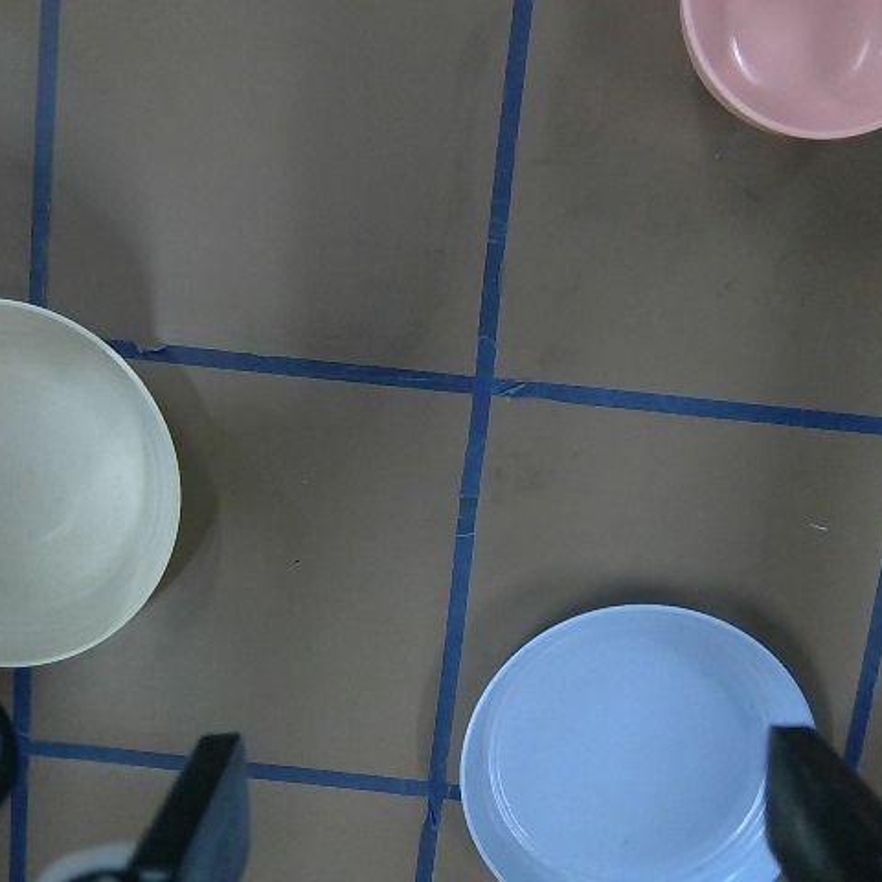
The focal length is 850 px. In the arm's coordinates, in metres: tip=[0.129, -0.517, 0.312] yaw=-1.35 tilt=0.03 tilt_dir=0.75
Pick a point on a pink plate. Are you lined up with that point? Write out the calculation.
Pink plate: at (811, 68)
Where the gripper would land: (469, 496)
Gap right in the picture ≈ 0.176 m
Gap up in the picture ≈ 0.219 m
Picture right, in the arm's axes = (cos(yaw), sin(yaw)) = (cos(-1.35), sin(-1.35)) = (0.219, -0.976)
Picture up, in the arm's axes = (-sin(yaw), cos(yaw)) = (0.976, 0.219)
Move = gap right * picture right + gap up * picture up = 0.176 * (0.219, -0.976) + 0.219 * (0.976, 0.219) = (0.252, -0.124) m
New position = tip + move = (0.129, -0.517) + (0.252, -0.124) = (0.381, -0.641) m
Length of the move = sqrt(0.252^2 + (-0.124)^2) = 0.281 m
Lined up (within 0.02 m)? 0.281 >= 0.02, so no
